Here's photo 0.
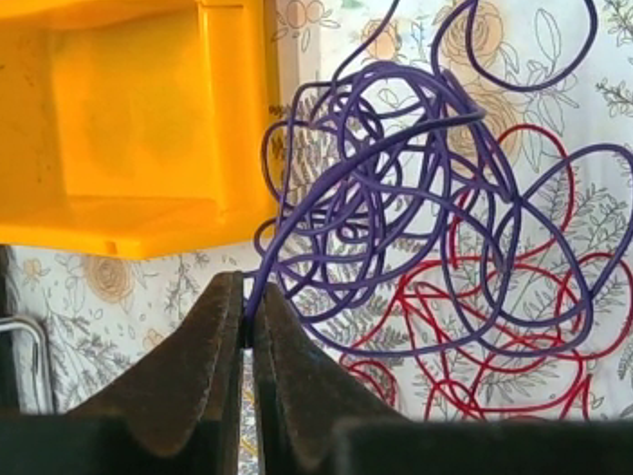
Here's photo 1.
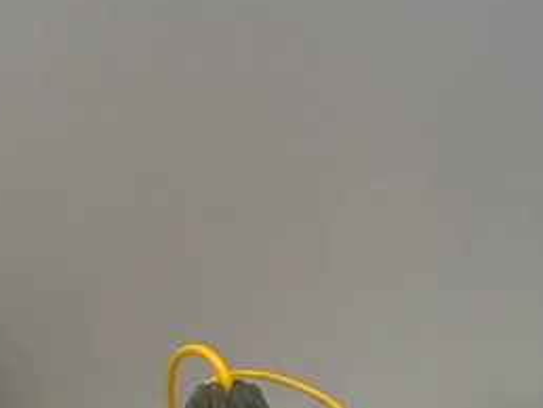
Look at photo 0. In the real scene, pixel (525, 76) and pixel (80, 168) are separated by 257 mm, point to point.
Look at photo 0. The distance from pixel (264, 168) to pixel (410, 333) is 103 mm.
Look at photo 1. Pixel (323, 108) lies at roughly 572 mm from the camera.
